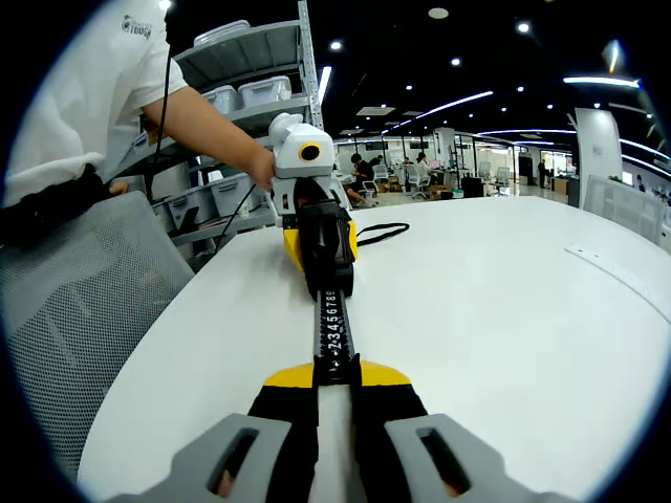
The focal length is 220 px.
1. Am I right that point 445,158 is closer to the camera than point 345,432, or not? Write 1 for yes and 0 for no.
0
2. Can you see whether point 394,333 or point 250,146 is farther from the camera?
Point 250,146
3. Tell me how far into the scene point 473,402 sits, measured from the camera.
8.2cm
